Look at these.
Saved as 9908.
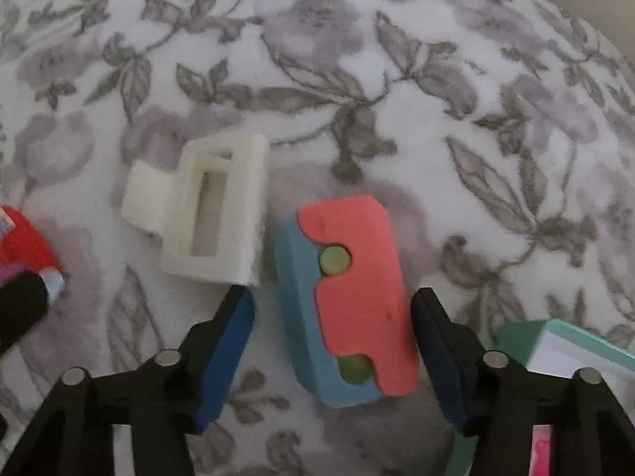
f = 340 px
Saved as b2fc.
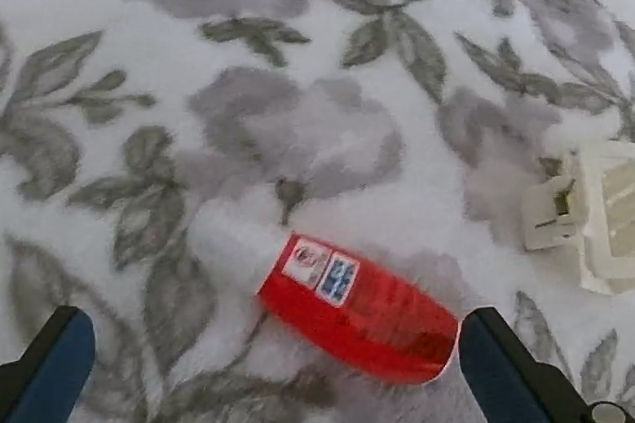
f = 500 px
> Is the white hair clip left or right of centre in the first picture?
left
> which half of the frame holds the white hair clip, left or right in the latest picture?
right
